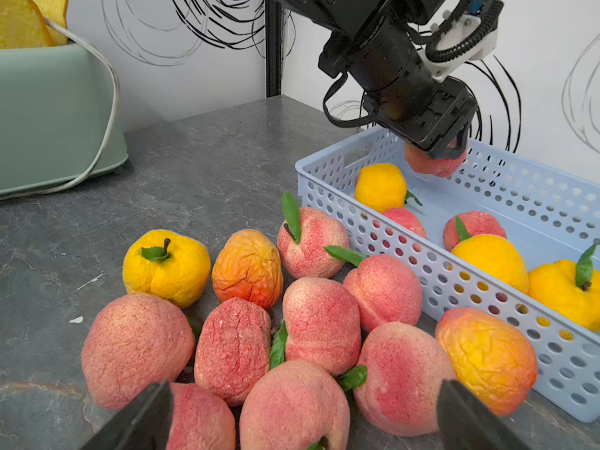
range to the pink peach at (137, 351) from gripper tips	17 cm
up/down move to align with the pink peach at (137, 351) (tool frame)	8 cm down
